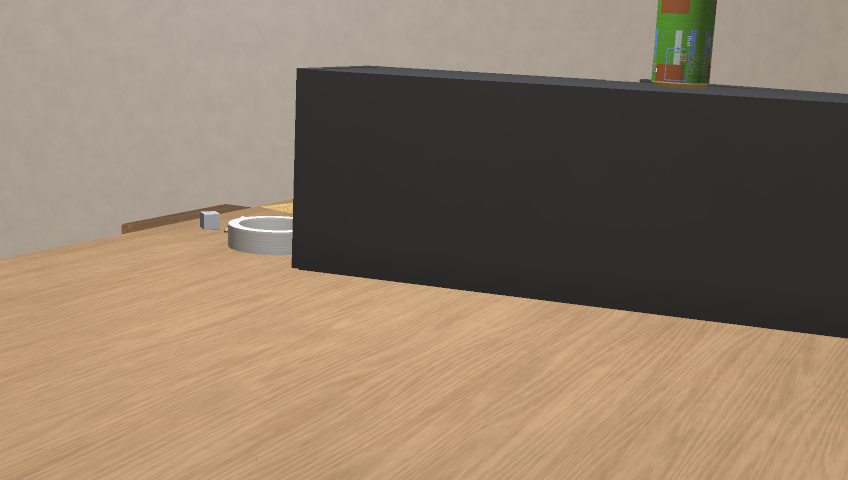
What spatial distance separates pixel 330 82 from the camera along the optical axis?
1027 mm

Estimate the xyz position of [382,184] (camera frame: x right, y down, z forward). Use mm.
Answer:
(-39, -52, 1027)

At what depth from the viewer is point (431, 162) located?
3.304 ft

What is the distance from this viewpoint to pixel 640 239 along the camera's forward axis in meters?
0.955

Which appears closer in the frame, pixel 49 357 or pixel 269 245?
pixel 49 357

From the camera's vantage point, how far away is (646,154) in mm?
942

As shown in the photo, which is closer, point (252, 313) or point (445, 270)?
point (252, 313)

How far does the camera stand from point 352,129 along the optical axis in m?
1.028

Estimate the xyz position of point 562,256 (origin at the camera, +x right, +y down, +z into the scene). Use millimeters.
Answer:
(123, 15, 981)

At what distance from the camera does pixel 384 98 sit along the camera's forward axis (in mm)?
1012

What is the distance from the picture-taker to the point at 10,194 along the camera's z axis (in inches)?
153.74

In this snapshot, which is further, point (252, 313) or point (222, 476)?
point (252, 313)

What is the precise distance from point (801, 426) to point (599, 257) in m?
0.305

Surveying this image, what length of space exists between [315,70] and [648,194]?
1.077 ft

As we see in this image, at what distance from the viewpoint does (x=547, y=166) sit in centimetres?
97.2

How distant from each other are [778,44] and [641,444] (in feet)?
12.977

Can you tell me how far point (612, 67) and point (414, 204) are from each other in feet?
10.893
